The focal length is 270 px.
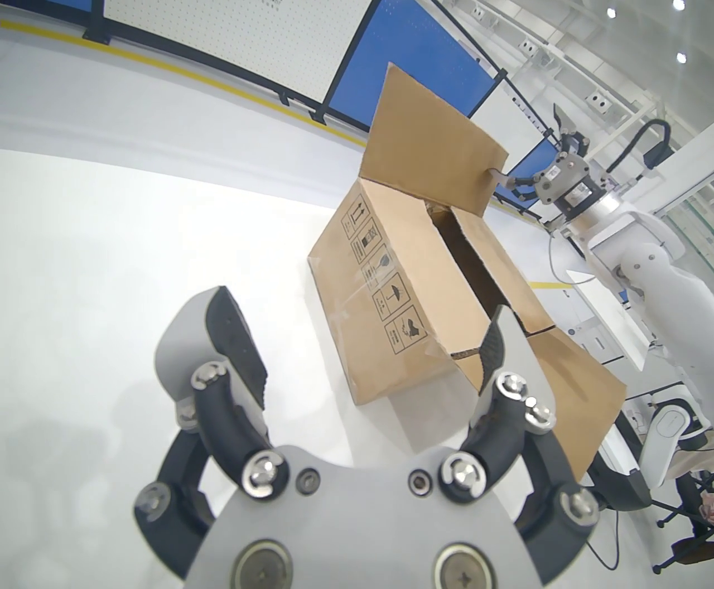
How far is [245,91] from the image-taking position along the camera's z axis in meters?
1.893

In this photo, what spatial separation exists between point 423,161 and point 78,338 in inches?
17.19

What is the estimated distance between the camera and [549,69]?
5139 mm

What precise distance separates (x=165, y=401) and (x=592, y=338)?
10.240ft

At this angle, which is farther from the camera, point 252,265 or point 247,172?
point 247,172

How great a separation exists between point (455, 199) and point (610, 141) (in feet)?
26.454

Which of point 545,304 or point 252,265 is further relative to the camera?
point 545,304

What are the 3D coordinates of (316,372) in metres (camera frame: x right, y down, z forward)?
(-0.060, 0.100, 0.337)

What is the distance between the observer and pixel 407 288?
0.878ft

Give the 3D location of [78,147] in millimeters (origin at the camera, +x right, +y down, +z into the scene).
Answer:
(-1151, -591, 977)

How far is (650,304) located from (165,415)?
57.5cm

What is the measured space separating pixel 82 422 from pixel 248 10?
2411 mm

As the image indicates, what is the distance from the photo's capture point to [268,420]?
27.7 centimetres

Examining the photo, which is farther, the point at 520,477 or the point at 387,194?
the point at 520,477

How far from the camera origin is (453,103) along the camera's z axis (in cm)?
253.6

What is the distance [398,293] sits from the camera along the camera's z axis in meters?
0.277

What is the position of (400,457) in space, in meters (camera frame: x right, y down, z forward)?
(0.047, 0.209, 0.337)

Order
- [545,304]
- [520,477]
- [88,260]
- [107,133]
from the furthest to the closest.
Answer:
[545,304], [107,133], [520,477], [88,260]

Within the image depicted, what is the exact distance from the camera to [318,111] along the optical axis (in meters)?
2.262

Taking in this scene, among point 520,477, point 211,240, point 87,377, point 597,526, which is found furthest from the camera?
point 597,526

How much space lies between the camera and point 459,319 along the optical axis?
27.1 centimetres

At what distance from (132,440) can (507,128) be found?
3940 millimetres

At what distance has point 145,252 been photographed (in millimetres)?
295
